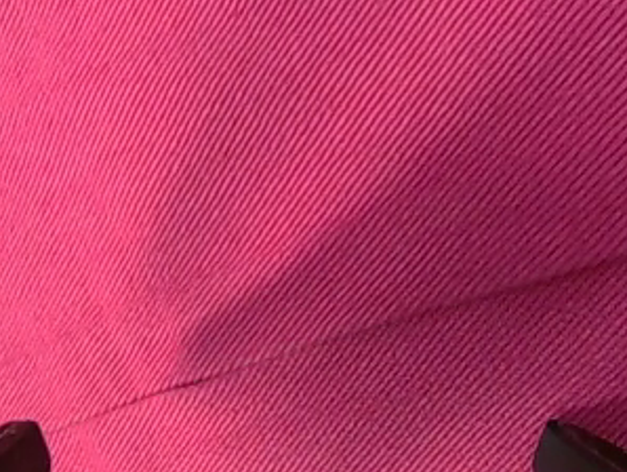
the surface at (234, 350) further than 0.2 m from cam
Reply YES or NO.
NO

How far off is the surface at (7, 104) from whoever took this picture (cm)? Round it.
17 cm

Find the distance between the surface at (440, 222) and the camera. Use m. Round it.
0.14 m

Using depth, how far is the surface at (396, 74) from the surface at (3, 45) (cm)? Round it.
8 cm

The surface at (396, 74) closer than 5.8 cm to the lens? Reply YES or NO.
NO

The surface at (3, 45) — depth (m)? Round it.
0.17 m

